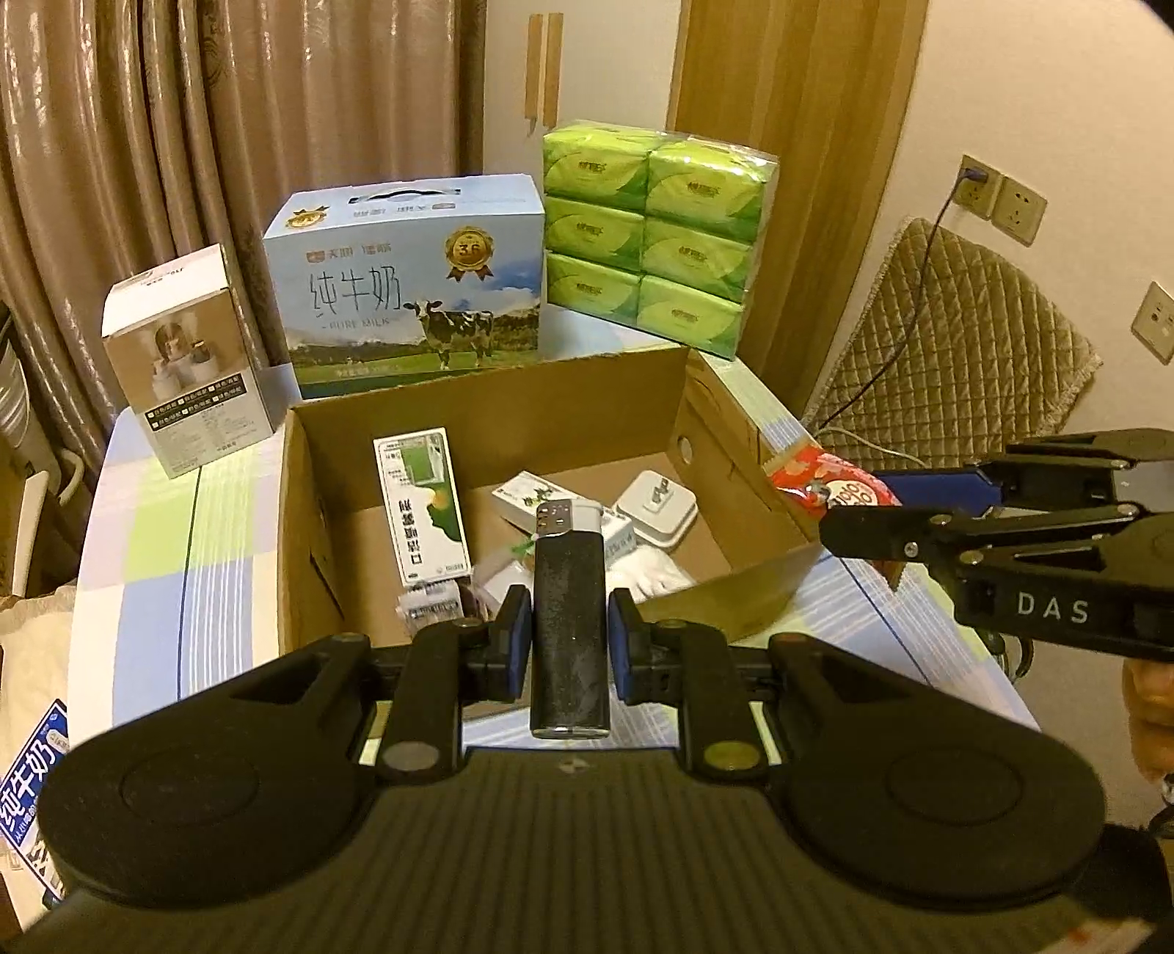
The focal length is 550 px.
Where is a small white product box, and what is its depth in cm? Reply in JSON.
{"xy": [430, 541], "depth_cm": 39.4}
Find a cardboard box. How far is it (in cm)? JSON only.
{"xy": [173, 339], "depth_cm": 37.6}
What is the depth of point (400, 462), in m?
0.386
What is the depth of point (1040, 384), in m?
0.576
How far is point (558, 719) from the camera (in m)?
0.120
